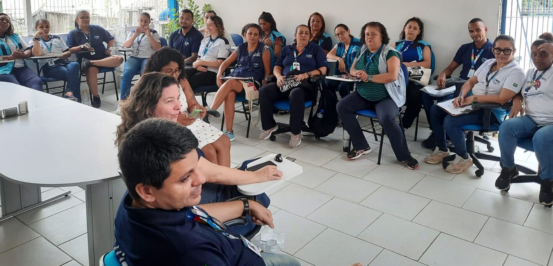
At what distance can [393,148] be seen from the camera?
422cm

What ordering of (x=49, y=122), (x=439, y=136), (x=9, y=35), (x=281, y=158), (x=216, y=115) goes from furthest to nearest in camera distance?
(x=9, y=35), (x=439, y=136), (x=216, y=115), (x=49, y=122), (x=281, y=158)

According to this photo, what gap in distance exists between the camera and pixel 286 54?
5.10 metres

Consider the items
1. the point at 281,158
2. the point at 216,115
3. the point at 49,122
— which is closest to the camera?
the point at 281,158

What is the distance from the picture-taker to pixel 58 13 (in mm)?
6840

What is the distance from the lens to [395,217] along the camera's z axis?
10.6 ft

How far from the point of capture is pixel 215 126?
215 inches

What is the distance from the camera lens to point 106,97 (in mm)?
6851

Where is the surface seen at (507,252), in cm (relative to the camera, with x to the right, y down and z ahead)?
(132, 68, 277)

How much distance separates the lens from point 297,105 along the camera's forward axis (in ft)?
15.5

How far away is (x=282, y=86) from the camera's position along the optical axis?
4.81 meters

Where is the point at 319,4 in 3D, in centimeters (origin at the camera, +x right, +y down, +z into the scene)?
(54, -160, 604)

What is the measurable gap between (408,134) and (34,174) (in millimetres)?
3879

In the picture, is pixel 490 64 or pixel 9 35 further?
pixel 9 35

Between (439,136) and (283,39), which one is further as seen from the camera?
(283,39)

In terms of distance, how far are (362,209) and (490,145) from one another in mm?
1864

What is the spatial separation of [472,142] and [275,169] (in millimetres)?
2612

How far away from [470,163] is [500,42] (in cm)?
100

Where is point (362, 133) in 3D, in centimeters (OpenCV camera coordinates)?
(77, 1, 439)

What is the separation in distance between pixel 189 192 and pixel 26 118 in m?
2.06

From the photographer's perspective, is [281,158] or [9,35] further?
[9,35]

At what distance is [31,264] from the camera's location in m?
2.70

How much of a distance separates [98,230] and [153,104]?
62 centimetres
